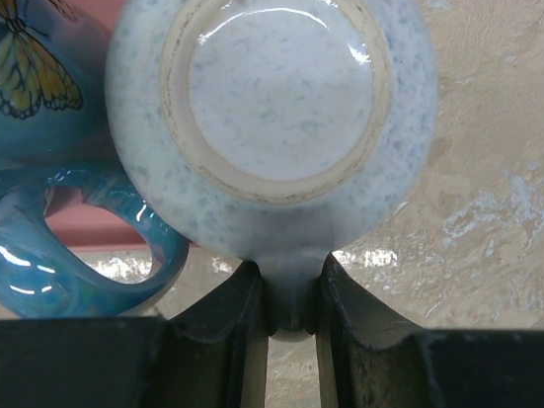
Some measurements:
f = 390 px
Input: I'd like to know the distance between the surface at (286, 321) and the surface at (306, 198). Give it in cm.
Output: About 3.9 centimeters.
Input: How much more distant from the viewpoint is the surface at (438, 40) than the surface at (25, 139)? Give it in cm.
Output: About 8.6 centimeters.
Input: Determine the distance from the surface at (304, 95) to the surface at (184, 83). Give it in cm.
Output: About 2.8 centimeters.
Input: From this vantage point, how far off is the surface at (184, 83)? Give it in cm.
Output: About 9.0 centimeters.
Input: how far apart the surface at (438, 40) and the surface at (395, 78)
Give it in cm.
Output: About 10.1 centimeters.
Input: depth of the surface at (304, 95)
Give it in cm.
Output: About 8.8 centimeters.
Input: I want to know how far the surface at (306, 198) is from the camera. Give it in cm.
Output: About 9.6 centimeters.
